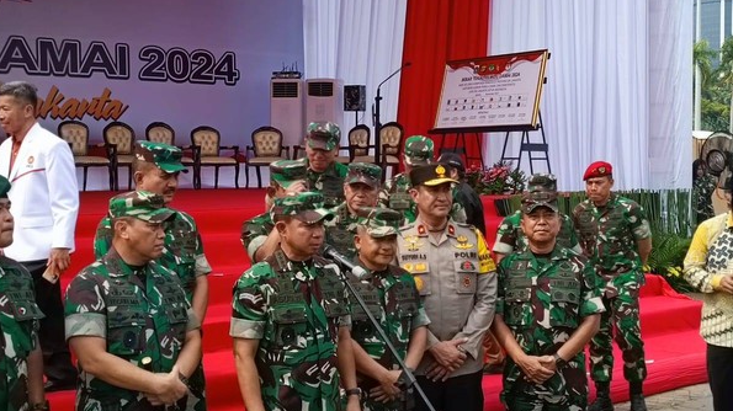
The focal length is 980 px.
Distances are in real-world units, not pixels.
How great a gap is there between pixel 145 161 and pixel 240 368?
1166 millimetres

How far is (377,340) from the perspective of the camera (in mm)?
4308

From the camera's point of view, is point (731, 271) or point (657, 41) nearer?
point (731, 271)

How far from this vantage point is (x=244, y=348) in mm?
3525

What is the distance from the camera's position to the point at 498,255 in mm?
5920

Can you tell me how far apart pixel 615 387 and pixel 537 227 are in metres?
2.85

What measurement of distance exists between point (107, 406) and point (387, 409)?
1322 mm

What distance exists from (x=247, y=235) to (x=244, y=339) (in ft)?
3.46

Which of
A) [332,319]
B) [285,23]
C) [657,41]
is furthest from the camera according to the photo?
[285,23]

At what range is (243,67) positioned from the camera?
1474 centimetres

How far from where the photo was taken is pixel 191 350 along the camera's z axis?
142 inches

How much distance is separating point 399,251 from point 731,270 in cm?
176

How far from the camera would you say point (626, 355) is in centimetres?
658

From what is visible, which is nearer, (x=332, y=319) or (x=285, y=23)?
(x=332, y=319)

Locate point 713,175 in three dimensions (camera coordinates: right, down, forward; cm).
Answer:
(388, -34, 1096)

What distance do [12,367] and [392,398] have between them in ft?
5.45

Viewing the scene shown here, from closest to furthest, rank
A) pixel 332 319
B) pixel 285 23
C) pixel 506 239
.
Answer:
pixel 332 319 < pixel 506 239 < pixel 285 23

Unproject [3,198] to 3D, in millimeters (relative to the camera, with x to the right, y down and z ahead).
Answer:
(-1248, -23, 3353)

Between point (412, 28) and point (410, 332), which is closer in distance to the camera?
point (410, 332)

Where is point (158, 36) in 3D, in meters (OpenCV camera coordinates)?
(-2.96, -2.41, 13.89)

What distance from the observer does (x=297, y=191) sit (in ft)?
13.1

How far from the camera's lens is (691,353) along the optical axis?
812 cm

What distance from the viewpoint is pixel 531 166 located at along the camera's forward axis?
42.0 ft
